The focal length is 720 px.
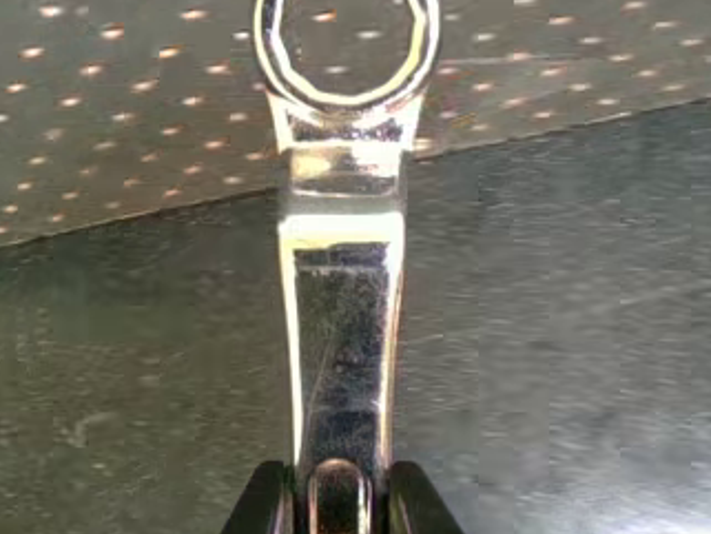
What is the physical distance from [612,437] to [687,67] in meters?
0.146

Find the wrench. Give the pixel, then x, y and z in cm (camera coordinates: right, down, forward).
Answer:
(342, 267), at (-0.2, 0.0, 8.0)

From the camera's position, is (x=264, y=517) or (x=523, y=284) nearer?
(x=264, y=517)

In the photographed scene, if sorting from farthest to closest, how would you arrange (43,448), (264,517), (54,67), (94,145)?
(43,448)
(94,145)
(54,67)
(264,517)

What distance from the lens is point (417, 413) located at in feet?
0.918

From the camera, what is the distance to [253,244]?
1.001 feet

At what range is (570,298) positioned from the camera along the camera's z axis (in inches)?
11.34

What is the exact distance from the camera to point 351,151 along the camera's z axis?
0.270 ft

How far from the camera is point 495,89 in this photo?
27.5 centimetres

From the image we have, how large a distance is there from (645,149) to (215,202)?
0.183 metres

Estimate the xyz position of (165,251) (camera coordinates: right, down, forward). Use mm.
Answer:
(-83, -7, 307)

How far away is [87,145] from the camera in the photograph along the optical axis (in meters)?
0.265

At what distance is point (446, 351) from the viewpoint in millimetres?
286

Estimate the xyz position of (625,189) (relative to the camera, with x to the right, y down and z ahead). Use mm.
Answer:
(110, -32, 298)

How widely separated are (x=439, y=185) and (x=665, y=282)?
97 millimetres

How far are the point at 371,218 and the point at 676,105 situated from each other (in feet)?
0.884

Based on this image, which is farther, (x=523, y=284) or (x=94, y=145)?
(x=523, y=284)

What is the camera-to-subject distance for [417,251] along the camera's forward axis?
11.75 inches
